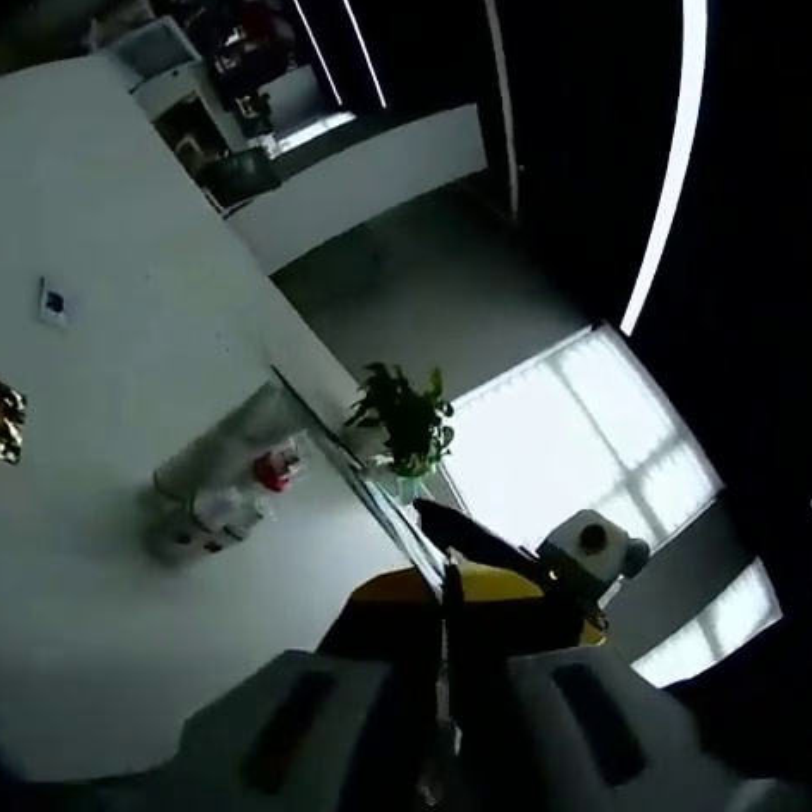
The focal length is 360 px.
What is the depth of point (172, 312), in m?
0.453
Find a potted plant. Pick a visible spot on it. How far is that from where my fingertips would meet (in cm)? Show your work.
Where the fingertips would meet: pixel (421, 539), depth: about 12.4 cm
Potted plant: pixel (412, 415), depth: about 113.5 cm
Ahead = object depth - fingertip depth = 113.5 - 12.4 = 101.1 cm
Right of the fingertips: about -4.8 cm
Down from the fingertips: about -0.2 cm
Distance = sqrt(ahead^2 + right^2 + down^2) = sqrt(101.1^2 + (-4.8)^2 + (-0.2)^2) = 101.2 cm
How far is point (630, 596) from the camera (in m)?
1.938
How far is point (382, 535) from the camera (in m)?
0.936
